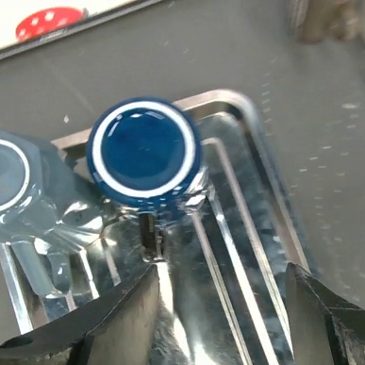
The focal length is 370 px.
Q: I need the approach-axis distance from the fingertips to the metal tray seen at (227, 330). No need to be exact.
A: 6 cm
Q: I need the approach-axis distance from the fingertips to the dark blue mug seen at (144, 152). No need to be exact.
A: 13 cm
Q: In the left-right direction, how far is the dark blue mug seen at (144, 152) from the fingers? No need to be exact.
A: 5 cm left
